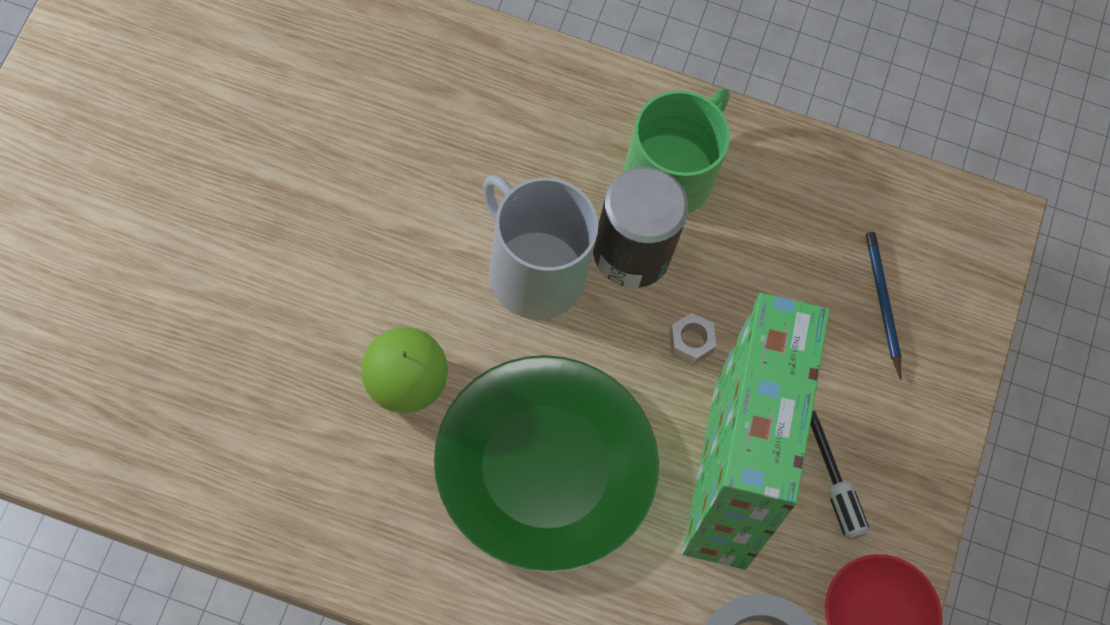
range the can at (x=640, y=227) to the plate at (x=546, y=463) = 0.22 metres.
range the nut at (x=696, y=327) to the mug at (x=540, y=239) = 0.17 metres.
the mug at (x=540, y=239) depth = 1.62 metres.
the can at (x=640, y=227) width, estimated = 0.07 metres.
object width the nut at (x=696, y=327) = 0.04 metres.
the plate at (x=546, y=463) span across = 0.20 metres.
